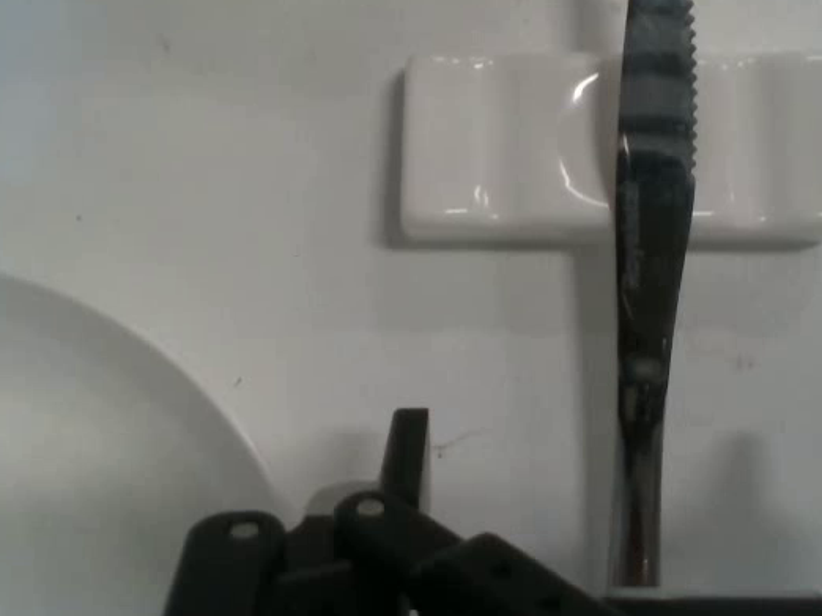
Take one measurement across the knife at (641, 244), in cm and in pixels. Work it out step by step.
True size ≈ 1.7 cm
Opposite edges: (616, 243), (687, 246)
Apparent size = √((687 − 616)² + (246 − 243)²) = 71 px
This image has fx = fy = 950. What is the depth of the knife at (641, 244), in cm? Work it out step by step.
Distance = focal length × true size / apparent size = 950 × 1.7 / 71 = 22.7 cm
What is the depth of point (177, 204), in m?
0.234
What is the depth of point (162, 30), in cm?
23.5
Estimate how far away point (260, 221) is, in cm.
23.4
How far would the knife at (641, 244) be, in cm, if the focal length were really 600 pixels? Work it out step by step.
Distance = focal length × true size / apparent size = 600 × 1.7 / 71 = 14.4 cm
